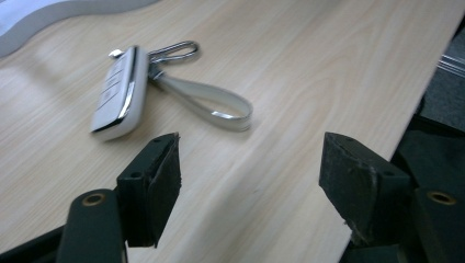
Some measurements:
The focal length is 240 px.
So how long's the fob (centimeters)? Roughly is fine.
about 7 cm

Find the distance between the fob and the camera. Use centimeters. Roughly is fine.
about 15 cm

